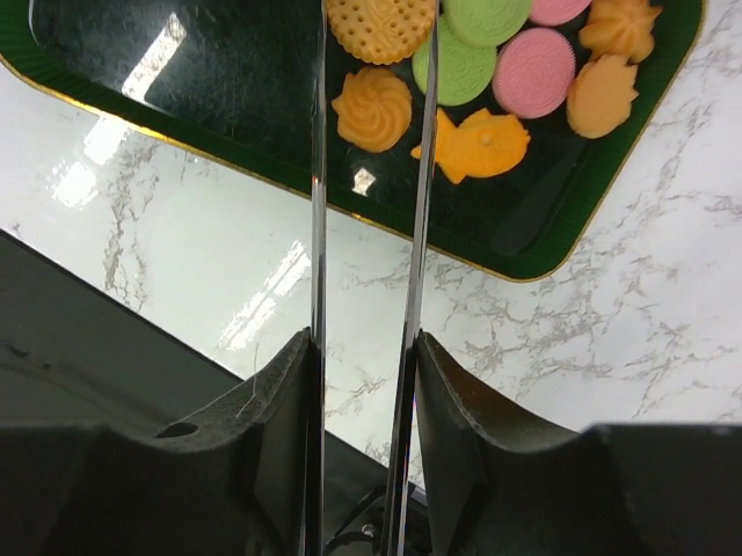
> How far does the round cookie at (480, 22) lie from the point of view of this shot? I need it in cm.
21.7 cm
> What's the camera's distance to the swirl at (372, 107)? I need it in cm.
22.8 cm
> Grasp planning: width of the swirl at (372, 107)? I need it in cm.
3.8 cm
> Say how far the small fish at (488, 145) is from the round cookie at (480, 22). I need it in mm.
59 mm
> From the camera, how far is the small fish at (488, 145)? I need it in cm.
24.2 cm
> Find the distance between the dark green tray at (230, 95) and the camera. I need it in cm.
23.1 cm
